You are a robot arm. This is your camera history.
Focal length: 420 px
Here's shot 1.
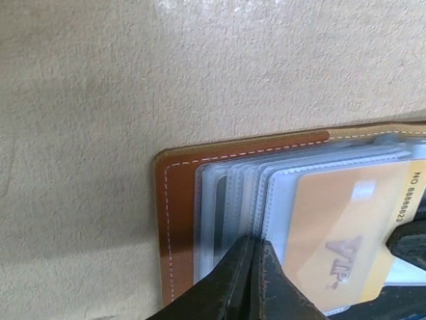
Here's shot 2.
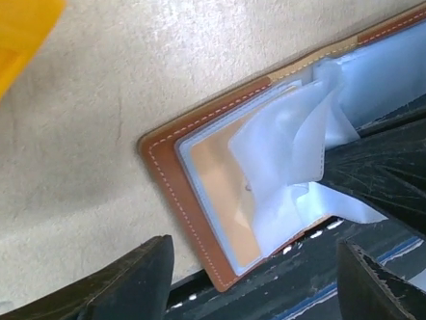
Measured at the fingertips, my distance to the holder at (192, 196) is 4.3 centimeters.
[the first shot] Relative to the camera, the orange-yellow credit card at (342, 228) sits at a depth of 15.7 centimeters.
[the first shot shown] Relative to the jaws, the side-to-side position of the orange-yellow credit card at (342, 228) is 3.3 centimeters right.
